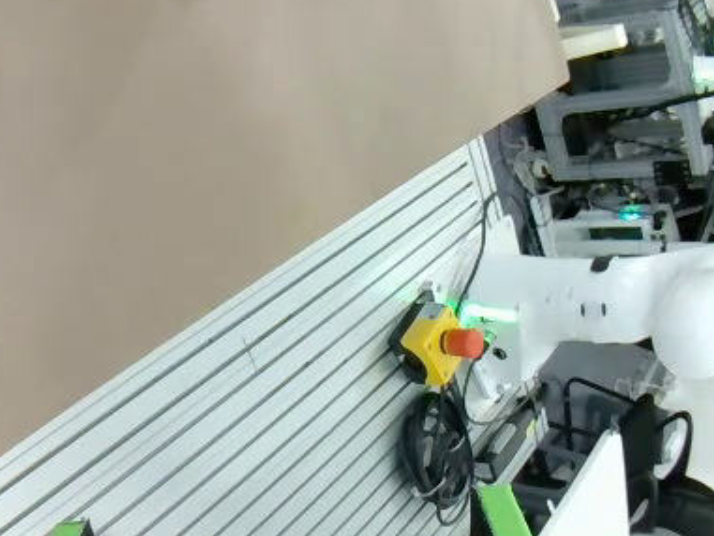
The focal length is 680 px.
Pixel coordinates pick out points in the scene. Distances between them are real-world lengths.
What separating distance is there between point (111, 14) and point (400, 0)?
327 millimetres

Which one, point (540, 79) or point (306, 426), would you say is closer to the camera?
point (306, 426)

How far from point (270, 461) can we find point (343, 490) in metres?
0.13

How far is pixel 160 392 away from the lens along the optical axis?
1.992ft

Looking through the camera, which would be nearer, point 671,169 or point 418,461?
point 418,461

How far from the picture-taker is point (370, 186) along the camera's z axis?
2.010 ft

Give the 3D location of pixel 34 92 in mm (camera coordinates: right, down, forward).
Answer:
(-195, -112, 377)

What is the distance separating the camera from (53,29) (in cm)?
38.4

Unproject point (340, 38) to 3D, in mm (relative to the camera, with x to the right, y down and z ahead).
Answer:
(-12, -205, 584)

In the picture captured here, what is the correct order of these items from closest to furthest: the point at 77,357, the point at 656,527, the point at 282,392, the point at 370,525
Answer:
the point at 77,357
the point at 282,392
the point at 370,525
the point at 656,527

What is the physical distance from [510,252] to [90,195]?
77.4cm

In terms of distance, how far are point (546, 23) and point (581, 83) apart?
1913 millimetres

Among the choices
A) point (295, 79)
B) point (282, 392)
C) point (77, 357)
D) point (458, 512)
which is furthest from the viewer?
point (458, 512)

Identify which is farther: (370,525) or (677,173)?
(677,173)

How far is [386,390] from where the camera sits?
2.807 feet

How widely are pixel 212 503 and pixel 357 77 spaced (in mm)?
440

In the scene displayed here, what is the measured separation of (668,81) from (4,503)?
2.54m

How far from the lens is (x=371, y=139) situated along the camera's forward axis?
2.016 ft

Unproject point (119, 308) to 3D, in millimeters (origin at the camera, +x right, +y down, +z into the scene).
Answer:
(-155, 25, 425)

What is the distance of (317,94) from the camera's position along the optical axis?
0.56 metres

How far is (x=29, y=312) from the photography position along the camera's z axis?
377mm

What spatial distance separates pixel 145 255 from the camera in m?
0.44

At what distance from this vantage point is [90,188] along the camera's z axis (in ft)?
1.34
